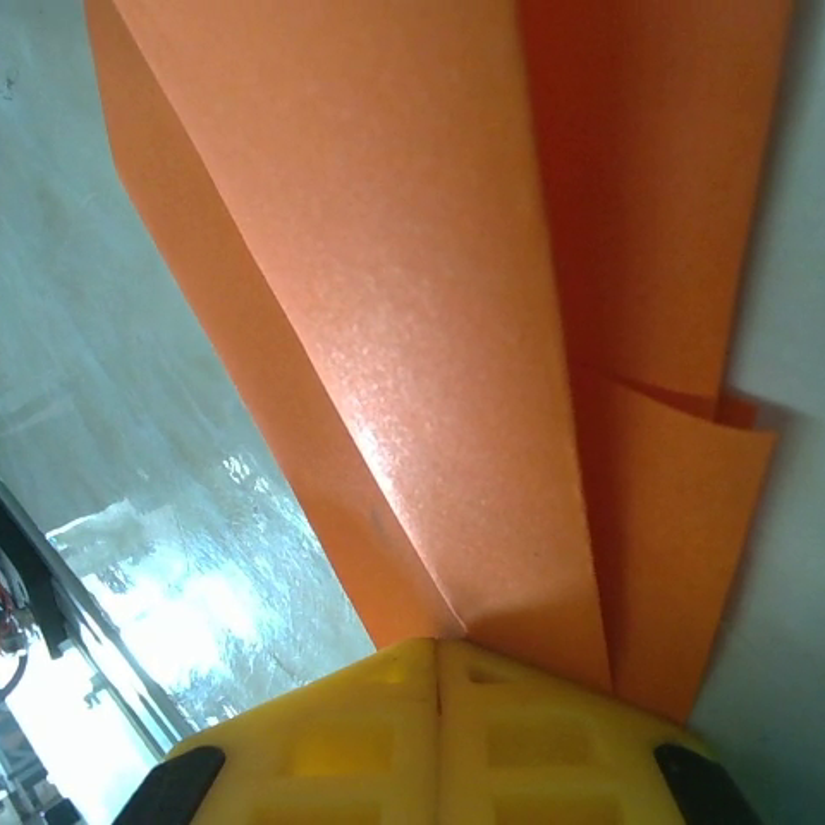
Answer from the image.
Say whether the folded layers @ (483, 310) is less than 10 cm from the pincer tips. yes
